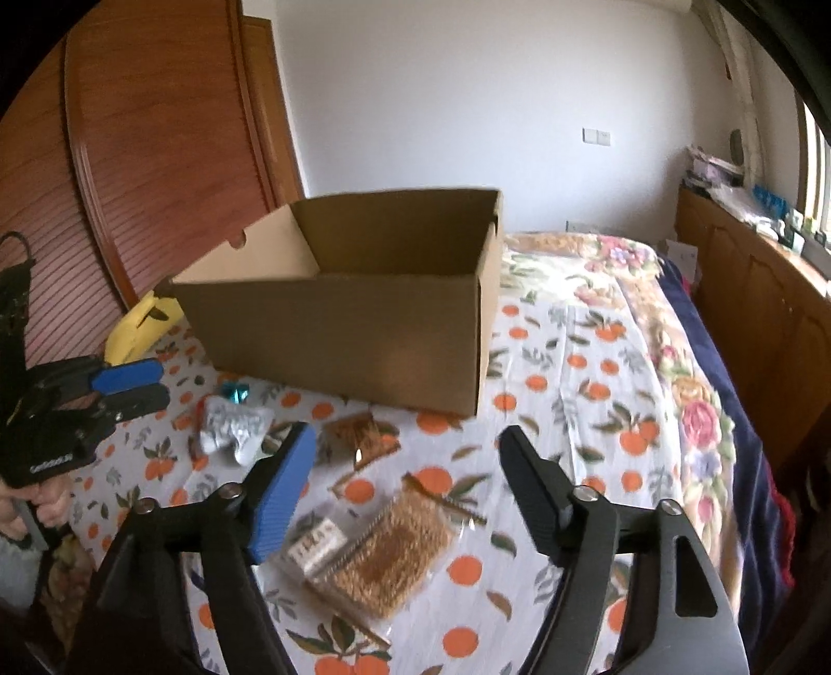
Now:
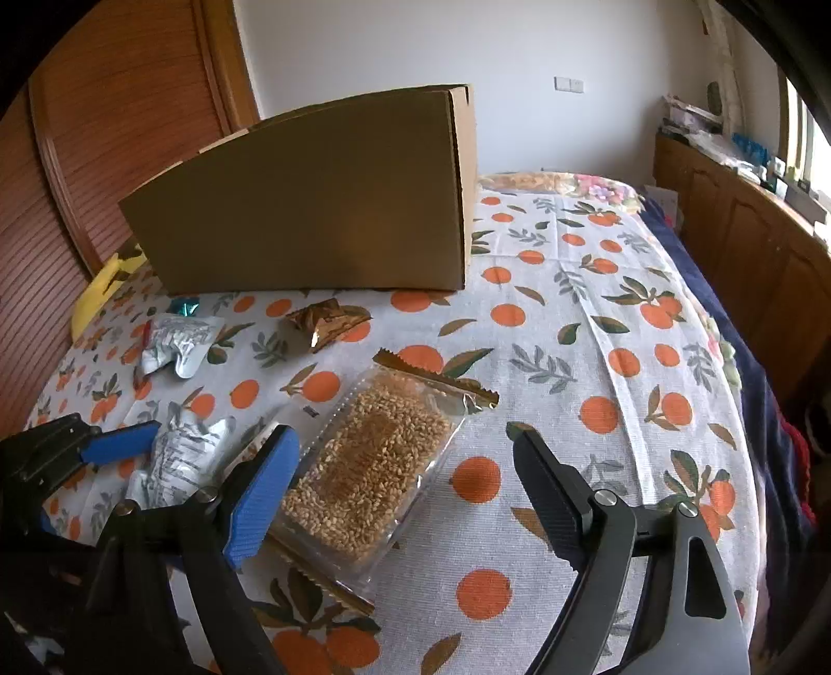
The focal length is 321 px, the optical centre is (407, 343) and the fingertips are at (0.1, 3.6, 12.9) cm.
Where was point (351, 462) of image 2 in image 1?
[383, 556]
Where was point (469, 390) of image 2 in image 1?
[468, 515]
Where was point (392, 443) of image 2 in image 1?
[411, 547]
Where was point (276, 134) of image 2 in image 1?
[329, 288]
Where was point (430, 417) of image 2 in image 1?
[439, 530]
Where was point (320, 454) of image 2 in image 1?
[362, 549]
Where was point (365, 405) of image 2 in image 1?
[395, 519]
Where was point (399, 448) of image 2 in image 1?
[416, 551]
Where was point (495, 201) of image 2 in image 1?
[514, 310]
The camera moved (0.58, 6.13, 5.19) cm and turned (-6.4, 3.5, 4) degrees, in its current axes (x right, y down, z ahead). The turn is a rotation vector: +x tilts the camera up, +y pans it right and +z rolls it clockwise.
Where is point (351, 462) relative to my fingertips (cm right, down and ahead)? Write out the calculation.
Match in image 1: (383, 556)
Lens distortion: too large to triangulate
Depth by eye ≈ 11.1 cm
Right of the camera ≈ -2.1 cm
Down from the camera ≈ 4.4 cm
From the fingertips = (right, down, depth) − fingertips = (-2.1, 4.4, 11.1) − (0.1, 3.6, 12.9) = (-2.2, 0.8, -1.8) cm
Would the fingertips close on that exact spot? maybe
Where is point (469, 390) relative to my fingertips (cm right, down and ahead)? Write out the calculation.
Match in image 1: (468, 515)
Lens distortion: too large to triangulate
Depth by eye ≈ 13.4 cm
Right of the camera = (x − centre x) × depth / focal length = (469 − 407) × 13.4 / 321 = 2.6 cm
Down from the camera = (y − centre y) × depth / focal length = (390 − 343) × 13.4 / 321 = 2.0 cm
From the fingertips = (right, down, depth) − fingertips = (2.6, 2.0, 13.4) − (0.1, 3.6, 12.9) = (2.5, -1.6, 0.5) cm
Would the fingertips close on that exact spot? maybe
